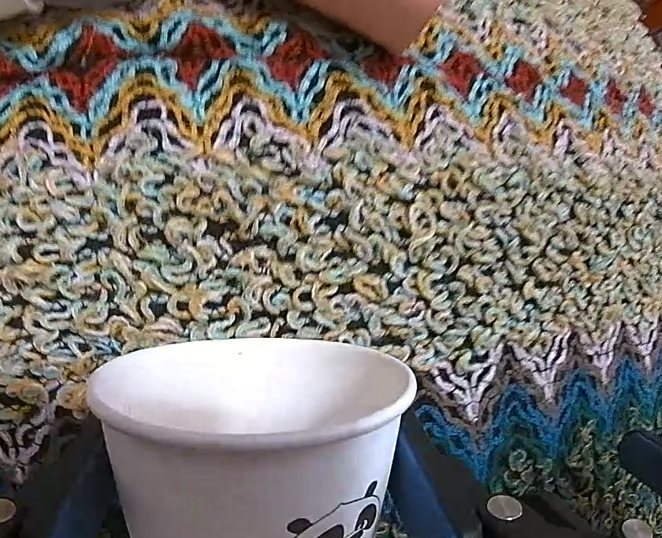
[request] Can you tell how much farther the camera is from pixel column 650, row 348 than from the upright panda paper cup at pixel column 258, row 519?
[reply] 5.7 in behind.
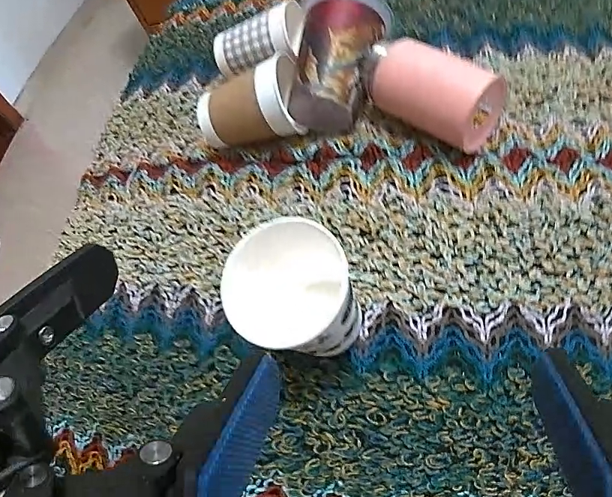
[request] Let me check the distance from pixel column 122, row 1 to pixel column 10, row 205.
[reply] Approximately 50.7 in.
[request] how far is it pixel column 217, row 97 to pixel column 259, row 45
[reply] About 3.0 in, straight-line.
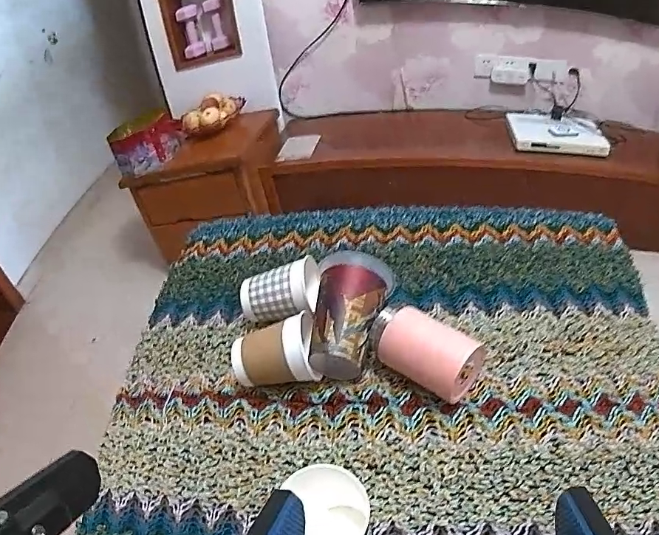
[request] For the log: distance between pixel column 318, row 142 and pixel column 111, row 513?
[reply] Roughly 54.9 in.
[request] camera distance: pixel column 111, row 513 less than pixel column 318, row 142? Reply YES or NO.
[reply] YES.
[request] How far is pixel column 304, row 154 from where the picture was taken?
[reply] About 60.6 in from the camera.
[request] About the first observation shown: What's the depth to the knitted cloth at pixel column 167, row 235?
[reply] The knitted cloth at pixel column 167, row 235 sits about 5.8 in away.
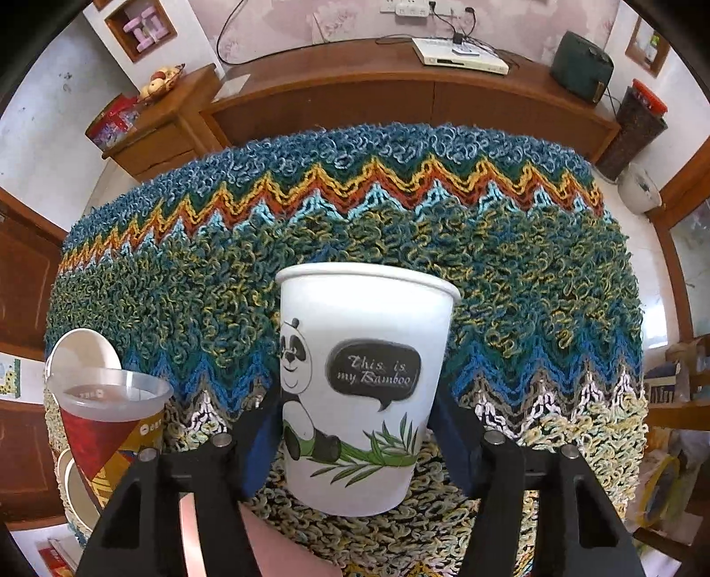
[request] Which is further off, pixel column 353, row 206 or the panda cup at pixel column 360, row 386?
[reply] I'd go with pixel column 353, row 206.
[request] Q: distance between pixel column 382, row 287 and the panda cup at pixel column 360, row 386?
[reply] I get 1.1 in.
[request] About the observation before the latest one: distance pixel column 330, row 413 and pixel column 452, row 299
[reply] 7.9 in
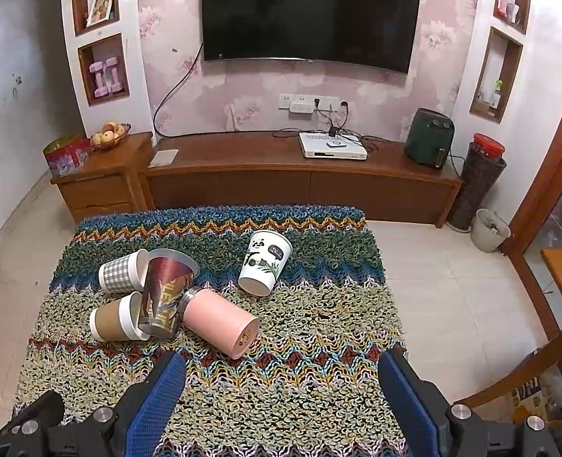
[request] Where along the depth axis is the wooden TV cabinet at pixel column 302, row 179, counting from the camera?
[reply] Somewhere near 55.3 in.
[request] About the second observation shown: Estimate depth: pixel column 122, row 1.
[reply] It's roughly 86.1 in from the lens.
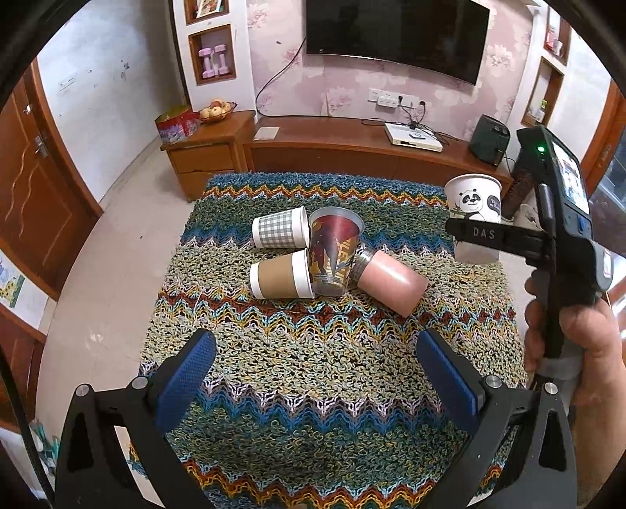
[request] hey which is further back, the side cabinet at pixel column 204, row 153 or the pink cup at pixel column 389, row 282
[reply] I'd go with the side cabinet.
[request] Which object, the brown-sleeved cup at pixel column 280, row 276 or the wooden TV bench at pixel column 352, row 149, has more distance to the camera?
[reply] The wooden TV bench sits farther back.
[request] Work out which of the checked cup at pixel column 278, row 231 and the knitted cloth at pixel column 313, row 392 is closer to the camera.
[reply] The knitted cloth is closer.
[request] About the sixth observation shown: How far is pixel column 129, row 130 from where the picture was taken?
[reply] 60.5 in, roughly.
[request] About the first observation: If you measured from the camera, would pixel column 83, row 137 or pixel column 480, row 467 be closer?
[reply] Pixel column 83, row 137 is closest.
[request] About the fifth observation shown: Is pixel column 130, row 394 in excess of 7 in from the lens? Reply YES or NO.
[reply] NO.
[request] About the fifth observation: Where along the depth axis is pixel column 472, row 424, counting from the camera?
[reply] It's roughly 2.3 in from the lens.
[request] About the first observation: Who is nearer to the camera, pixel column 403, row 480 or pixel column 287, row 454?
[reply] Pixel column 287, row 454 is closer to the camera.
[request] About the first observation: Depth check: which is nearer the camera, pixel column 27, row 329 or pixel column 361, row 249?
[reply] Pixel column 27, row 329 is nearer.
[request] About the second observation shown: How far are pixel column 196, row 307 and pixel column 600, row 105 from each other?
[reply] That's roughly 14.8 in.
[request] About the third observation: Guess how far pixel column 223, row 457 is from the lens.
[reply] Looks like 16.9 in.
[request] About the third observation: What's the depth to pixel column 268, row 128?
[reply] It's 61.8 in away.
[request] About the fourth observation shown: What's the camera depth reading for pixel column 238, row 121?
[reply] Pixel column 238, row 121 sits about 31.7 in away.
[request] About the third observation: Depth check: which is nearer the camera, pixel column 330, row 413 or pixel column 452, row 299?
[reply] I'd say pixel column 330, row 413.
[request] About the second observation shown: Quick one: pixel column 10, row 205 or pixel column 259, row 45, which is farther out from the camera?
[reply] Pixel column 10, row 205 sits farther back.
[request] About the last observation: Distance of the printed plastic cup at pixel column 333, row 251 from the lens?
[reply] 13.0 in from the camera.
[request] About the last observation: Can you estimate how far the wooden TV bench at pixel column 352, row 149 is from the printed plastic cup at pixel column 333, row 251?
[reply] Approximately 41.9 in.
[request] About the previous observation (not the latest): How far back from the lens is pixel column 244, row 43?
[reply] The depth is 48.6 in.
